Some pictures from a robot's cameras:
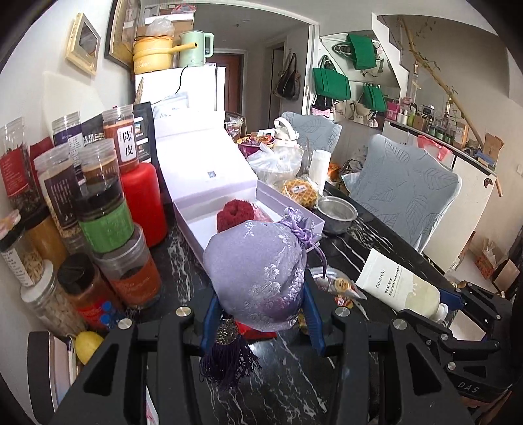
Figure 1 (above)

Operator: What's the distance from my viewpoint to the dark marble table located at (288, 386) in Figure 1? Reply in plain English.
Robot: It's 0.181 m away.
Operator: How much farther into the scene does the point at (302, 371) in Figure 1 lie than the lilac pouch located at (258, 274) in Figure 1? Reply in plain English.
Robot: 0.103 m more distance.
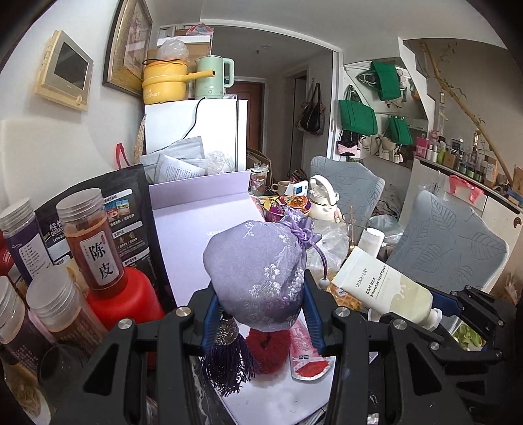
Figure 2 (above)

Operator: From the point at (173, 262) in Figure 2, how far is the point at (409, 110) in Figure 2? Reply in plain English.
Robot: My estimate is 3.091 m.
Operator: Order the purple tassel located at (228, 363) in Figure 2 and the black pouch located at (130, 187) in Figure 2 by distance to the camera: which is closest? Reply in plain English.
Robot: I'd say the purple tassel.
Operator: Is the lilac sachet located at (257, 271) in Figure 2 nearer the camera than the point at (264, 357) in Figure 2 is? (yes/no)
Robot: Yes.
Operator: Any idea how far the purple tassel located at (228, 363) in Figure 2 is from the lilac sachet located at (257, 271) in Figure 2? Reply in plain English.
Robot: It's about 0.075 m.
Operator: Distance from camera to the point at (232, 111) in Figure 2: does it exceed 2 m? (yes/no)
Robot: No.
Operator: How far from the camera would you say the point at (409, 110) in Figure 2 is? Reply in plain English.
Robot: Depth: 1.841 m.
